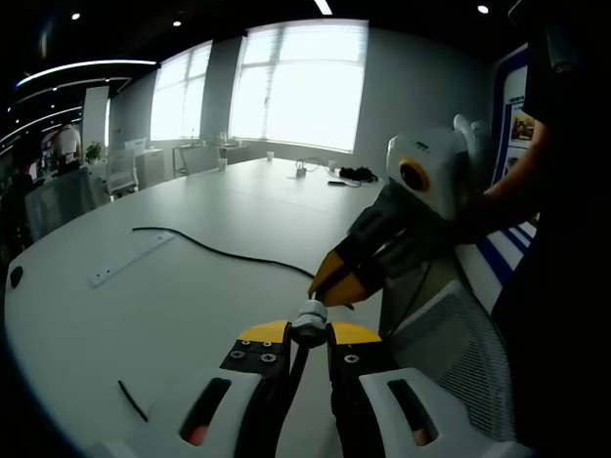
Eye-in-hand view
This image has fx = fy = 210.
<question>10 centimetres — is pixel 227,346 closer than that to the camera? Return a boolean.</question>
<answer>false</answer>
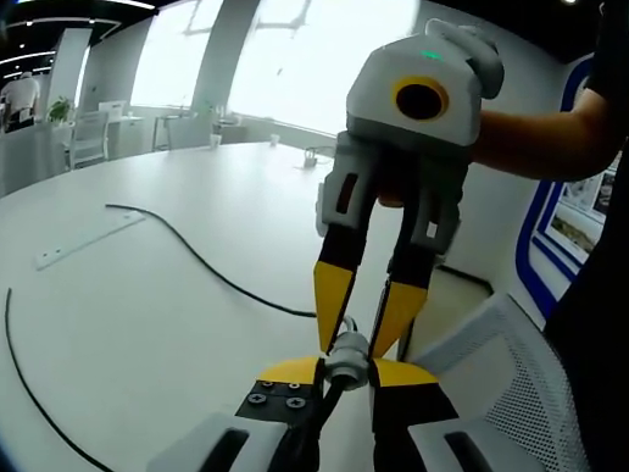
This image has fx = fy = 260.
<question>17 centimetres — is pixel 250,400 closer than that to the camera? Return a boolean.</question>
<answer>true</answer>
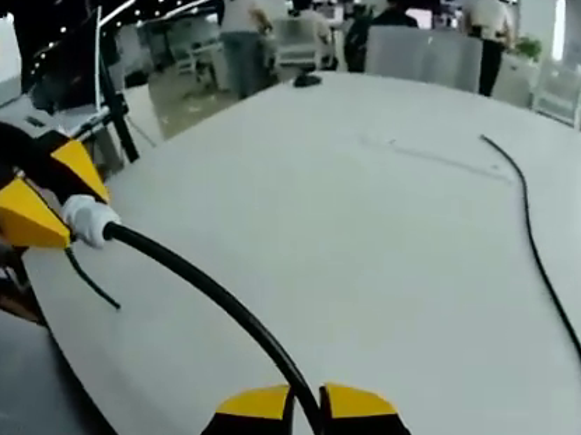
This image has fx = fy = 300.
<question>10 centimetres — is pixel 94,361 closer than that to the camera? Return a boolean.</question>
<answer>false</answer>
